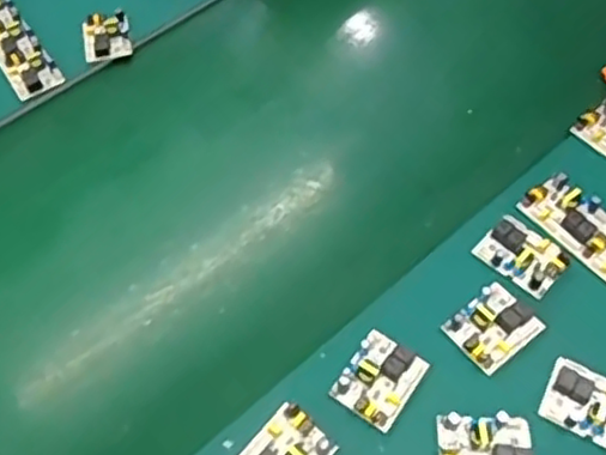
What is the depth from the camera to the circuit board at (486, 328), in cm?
74.5
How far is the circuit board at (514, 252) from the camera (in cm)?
79.4
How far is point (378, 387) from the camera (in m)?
0.719
